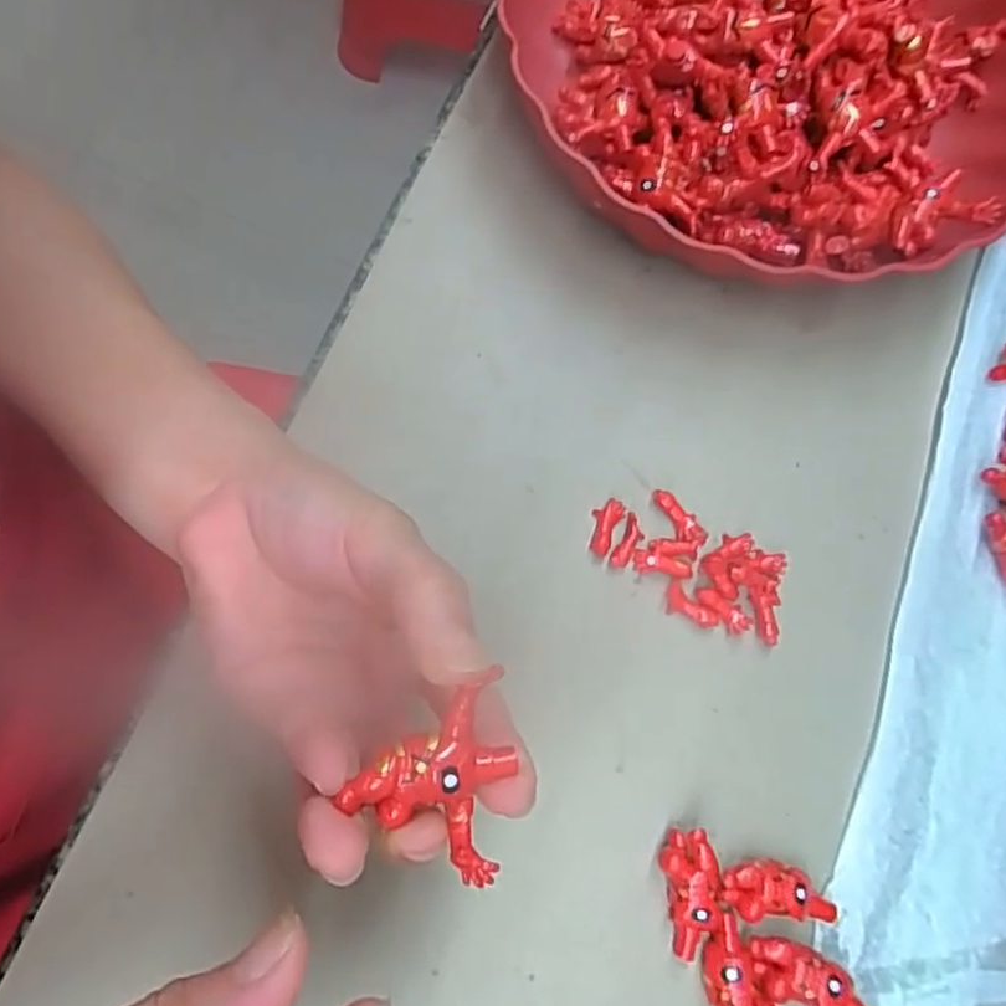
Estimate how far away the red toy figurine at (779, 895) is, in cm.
27.2
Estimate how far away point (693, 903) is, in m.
0.263
